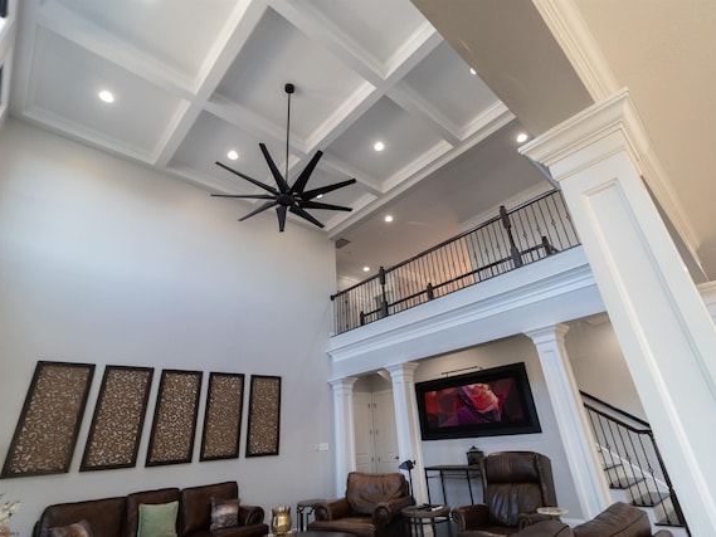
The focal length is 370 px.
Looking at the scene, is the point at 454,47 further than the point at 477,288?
No

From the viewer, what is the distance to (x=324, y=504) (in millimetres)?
4786

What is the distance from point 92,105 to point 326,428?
5936 mm

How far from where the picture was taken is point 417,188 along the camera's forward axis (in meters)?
6.74

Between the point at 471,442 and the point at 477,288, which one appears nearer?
the point at 477,288

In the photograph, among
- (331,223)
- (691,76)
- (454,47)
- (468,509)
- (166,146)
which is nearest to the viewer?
(454,47)

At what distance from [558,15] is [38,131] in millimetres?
6413

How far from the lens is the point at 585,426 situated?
3.67 m

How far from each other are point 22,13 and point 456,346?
6135mm

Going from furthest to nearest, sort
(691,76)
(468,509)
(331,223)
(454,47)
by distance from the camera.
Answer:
(331,223) → (468,509) → (691,76) → (454,47)

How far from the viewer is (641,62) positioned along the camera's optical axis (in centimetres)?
181

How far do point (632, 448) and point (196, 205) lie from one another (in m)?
7.67

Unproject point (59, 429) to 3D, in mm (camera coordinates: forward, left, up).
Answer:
(4185, 3288, -1779)

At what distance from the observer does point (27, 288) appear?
14.6ft

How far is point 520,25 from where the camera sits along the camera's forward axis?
127cm

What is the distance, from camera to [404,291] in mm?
9316

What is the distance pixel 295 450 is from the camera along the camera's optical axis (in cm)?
588

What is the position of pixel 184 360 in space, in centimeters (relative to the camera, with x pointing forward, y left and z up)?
(532, 246, -130)

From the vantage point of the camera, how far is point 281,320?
6.64 metres

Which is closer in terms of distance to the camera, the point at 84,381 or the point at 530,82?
the point at 530,82

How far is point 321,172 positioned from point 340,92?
1585 mm

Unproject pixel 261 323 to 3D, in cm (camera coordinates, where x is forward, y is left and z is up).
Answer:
(635, 164, -94)

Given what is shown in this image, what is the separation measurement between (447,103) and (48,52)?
4963 millimetres
